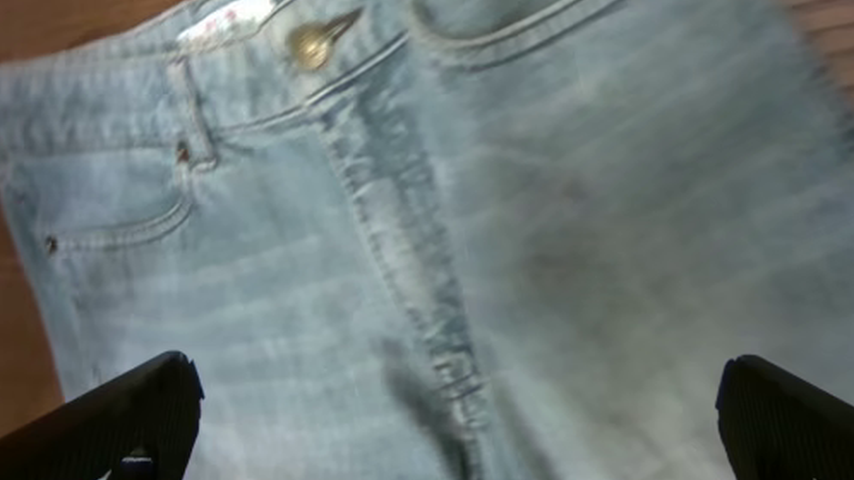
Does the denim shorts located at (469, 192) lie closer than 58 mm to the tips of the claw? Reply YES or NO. NO
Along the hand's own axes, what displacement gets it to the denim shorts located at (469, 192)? 4 mm right, then 28 mm down, then 133 mm forward
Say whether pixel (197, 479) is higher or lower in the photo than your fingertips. lower
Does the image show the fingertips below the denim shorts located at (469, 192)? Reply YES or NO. YES
